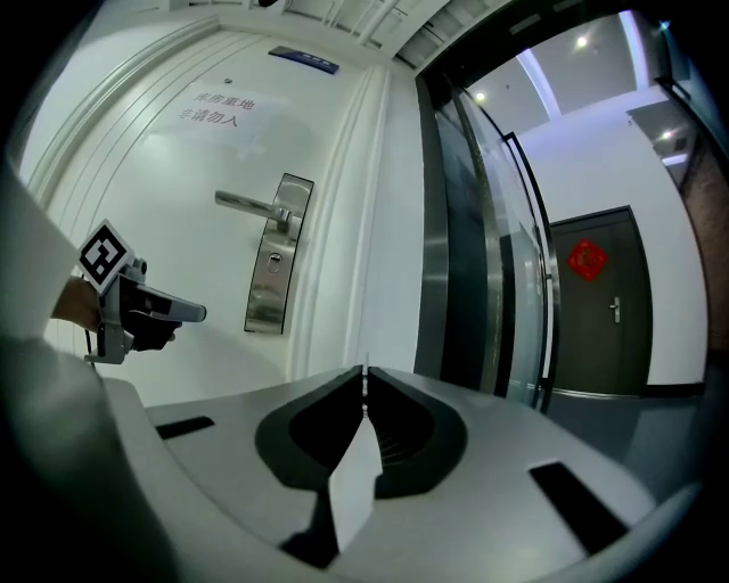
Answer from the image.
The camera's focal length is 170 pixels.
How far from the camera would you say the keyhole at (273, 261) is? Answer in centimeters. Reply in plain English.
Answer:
From where the picture was taken, the keyhole at (273, 261) is about 29.6 cm away.
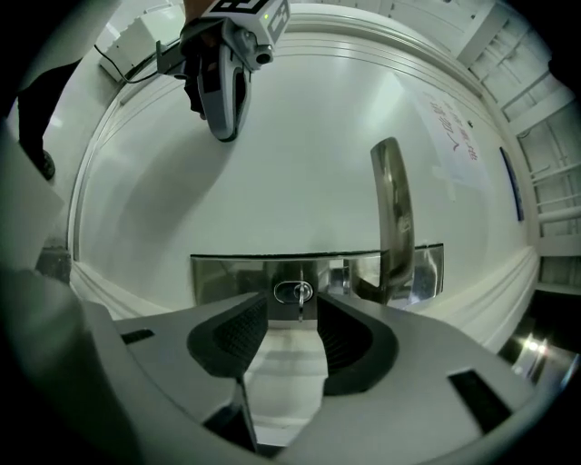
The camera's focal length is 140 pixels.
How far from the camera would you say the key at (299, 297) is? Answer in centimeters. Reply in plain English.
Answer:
From where the picture was taken, the key at (299, 297) is about 13.0 cm away.
